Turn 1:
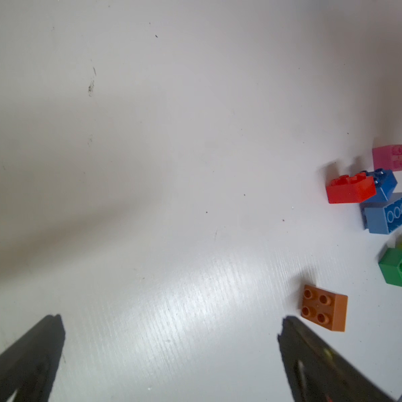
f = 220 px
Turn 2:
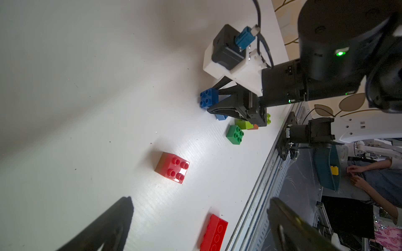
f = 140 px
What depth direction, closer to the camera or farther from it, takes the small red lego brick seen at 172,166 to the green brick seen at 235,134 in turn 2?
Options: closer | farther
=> farther
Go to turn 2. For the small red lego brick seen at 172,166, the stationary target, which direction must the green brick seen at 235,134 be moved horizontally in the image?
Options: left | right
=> left
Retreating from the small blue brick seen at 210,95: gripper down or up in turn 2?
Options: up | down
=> down
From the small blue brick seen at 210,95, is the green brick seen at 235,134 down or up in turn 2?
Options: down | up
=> down
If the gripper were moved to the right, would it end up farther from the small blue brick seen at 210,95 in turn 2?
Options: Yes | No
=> No
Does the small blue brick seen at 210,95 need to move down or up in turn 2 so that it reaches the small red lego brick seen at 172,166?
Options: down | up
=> down
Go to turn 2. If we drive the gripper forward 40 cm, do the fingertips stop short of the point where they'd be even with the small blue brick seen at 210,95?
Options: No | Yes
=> No
